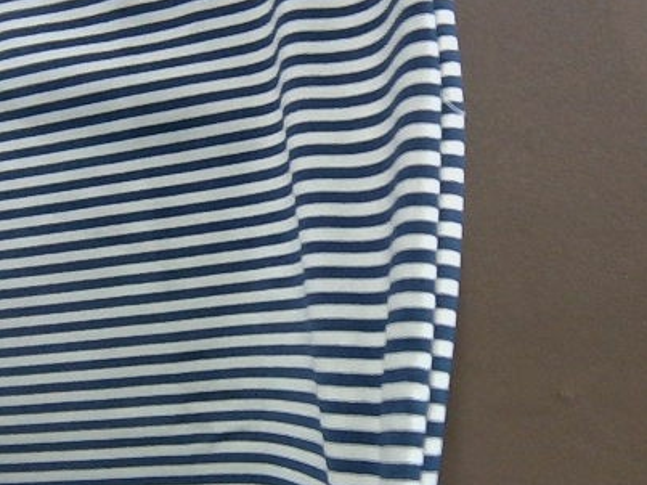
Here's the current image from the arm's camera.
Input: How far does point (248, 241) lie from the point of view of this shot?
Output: 0.22m
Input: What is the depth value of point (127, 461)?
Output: 0.22m
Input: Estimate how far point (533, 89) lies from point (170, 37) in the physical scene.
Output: 0.11m
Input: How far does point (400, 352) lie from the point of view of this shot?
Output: 0.18m
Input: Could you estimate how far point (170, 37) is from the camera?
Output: 0.23m
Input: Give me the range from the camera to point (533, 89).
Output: 0.20m
